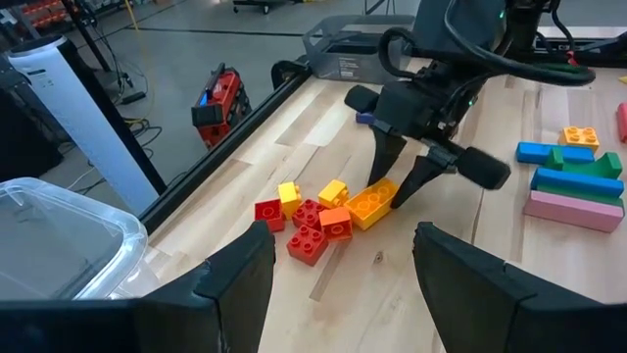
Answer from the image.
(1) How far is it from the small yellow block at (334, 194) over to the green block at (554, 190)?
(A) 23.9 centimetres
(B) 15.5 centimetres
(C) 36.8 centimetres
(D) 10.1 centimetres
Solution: A
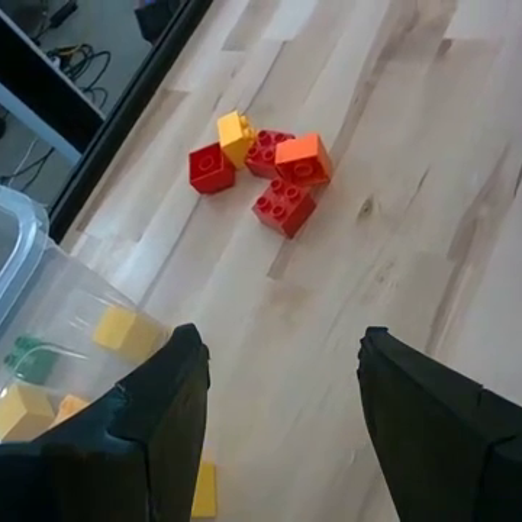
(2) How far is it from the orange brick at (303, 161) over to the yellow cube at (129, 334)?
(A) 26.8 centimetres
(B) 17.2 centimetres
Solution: B
